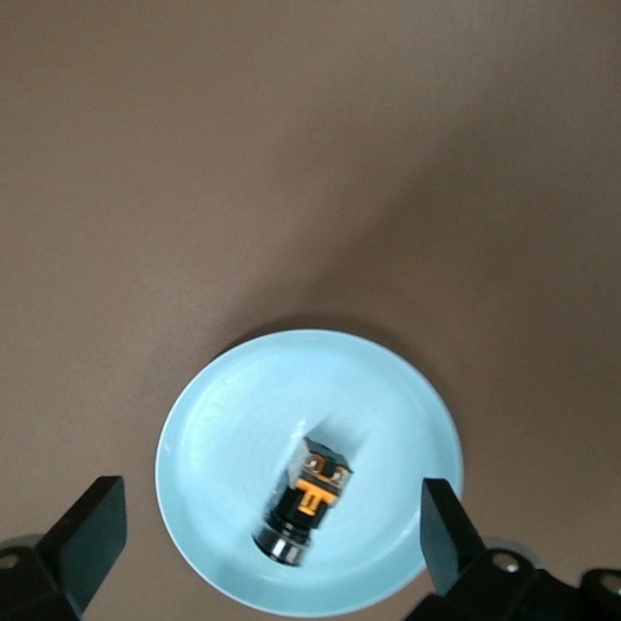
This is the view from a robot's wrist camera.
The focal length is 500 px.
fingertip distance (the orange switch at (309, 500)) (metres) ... 0.118
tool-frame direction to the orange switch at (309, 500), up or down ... down
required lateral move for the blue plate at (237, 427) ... left
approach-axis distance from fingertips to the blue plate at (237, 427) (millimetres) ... 141
